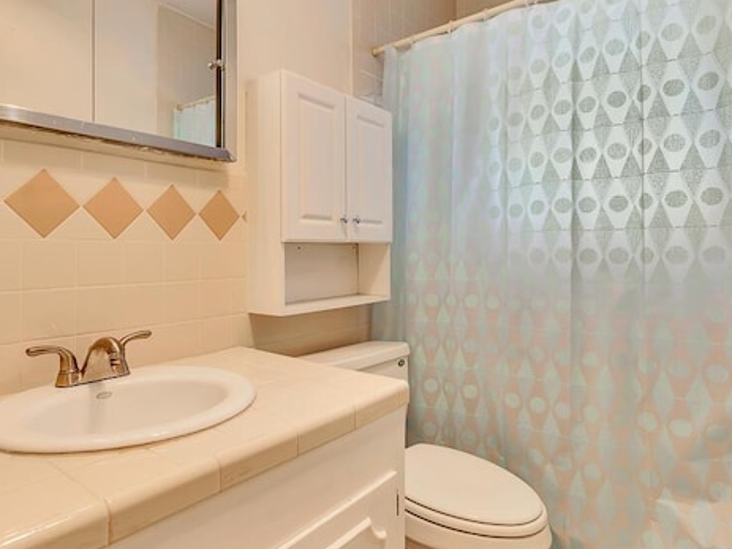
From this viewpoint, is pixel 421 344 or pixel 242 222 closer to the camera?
pixel 242 222

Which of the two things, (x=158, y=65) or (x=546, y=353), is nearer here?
(x=158, y=65)

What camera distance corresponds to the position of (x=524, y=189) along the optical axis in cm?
154

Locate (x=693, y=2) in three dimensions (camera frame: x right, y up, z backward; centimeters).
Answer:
(87, 73, -127)

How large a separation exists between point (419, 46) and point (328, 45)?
36 cm

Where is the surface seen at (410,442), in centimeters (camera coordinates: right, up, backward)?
(17, -66, -183)

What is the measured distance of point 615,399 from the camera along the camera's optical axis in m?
1.41

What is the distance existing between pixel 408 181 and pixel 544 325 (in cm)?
72

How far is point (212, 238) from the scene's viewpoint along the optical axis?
1.23 metres

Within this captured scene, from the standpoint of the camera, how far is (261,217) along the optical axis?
129 centimetres

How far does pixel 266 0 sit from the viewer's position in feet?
4.50

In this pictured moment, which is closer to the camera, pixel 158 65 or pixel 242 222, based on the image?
pixel 158 65

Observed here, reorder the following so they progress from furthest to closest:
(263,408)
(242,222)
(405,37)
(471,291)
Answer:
(405,37) → (471,291) → (242,222) → (263,408)

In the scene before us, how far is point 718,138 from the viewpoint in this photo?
1.25 meters

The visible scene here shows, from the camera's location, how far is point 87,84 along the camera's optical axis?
3.09 ft

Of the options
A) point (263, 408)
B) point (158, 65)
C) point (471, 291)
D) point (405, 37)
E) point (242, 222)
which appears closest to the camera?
point (263, 408)

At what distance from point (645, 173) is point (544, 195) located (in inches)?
10.7

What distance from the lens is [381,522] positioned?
92cm

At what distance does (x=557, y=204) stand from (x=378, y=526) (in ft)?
3.54

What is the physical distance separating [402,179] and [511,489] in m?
1.12

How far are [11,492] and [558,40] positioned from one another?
172cm

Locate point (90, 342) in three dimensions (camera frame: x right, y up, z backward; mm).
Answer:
(-616, -152, -976)

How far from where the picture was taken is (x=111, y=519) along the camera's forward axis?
494 mm
